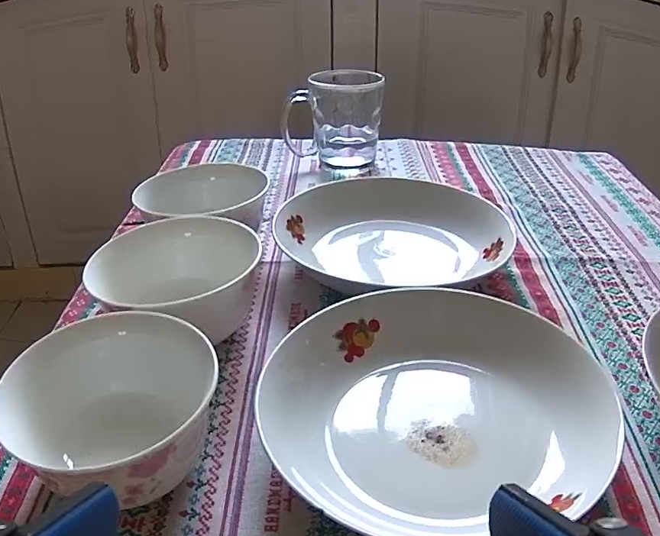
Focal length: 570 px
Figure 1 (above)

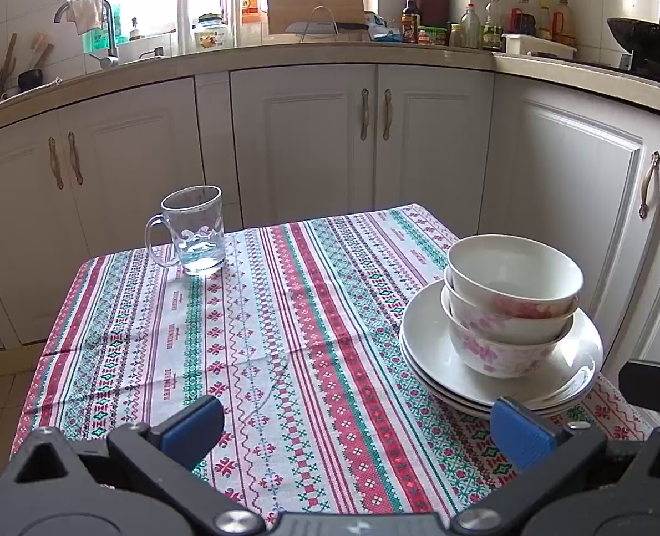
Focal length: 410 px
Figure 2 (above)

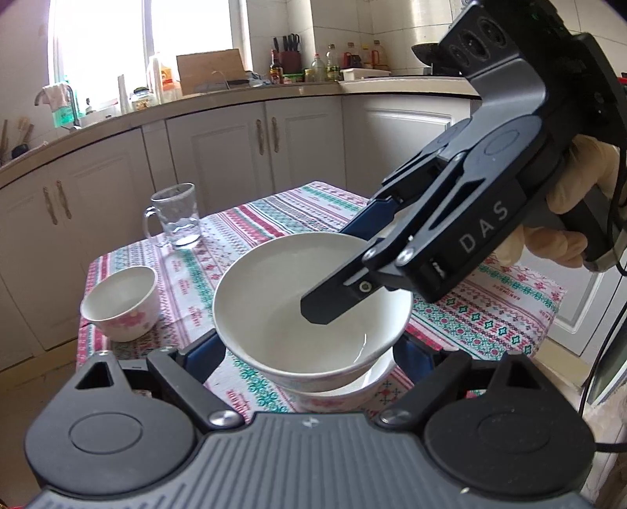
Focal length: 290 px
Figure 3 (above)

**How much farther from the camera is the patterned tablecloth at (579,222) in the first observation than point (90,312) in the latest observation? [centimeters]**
23.9 centimeters.

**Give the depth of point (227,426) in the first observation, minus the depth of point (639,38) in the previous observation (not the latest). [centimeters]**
-37.8 centimeters.

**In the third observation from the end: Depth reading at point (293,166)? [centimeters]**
62.4 centimeters.

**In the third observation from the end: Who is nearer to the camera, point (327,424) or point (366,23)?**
Point (327,424).

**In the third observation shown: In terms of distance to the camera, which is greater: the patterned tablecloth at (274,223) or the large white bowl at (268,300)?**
The patterned tablecloth.

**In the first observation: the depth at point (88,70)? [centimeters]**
109.6 centimeters.

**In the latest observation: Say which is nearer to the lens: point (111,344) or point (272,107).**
Point (111,344).

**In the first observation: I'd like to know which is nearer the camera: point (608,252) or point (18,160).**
Point (608,252).

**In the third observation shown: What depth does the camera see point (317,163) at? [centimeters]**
124.4 centimeters.

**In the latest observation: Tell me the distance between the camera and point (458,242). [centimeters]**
8.1 centimeters.

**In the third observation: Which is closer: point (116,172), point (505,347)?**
Point (505,347).

